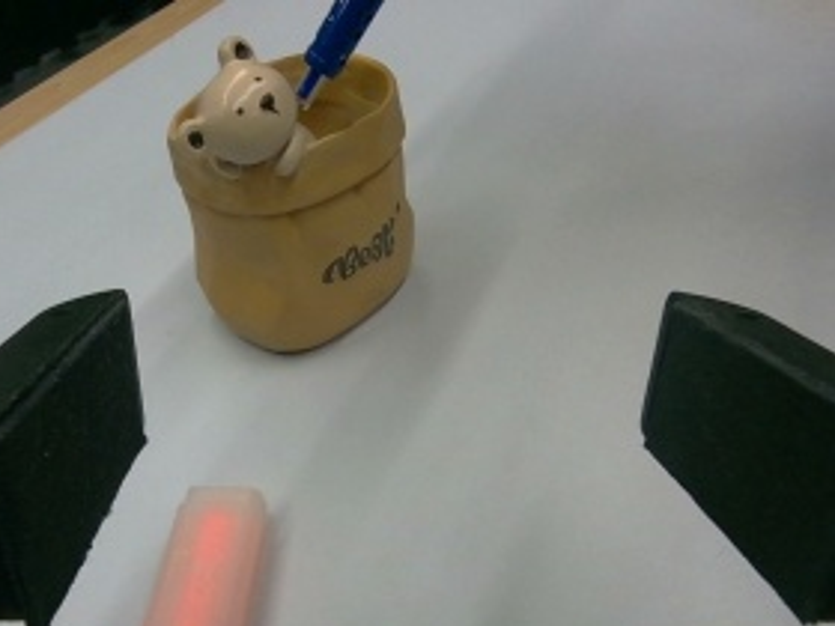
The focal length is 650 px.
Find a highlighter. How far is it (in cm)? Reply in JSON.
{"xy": [201, 612], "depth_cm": 16.5}
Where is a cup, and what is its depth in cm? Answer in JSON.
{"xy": [299, 225], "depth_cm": 20.3}
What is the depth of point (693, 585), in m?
0.17
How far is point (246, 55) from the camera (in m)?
0.18
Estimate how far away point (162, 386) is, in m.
0.24
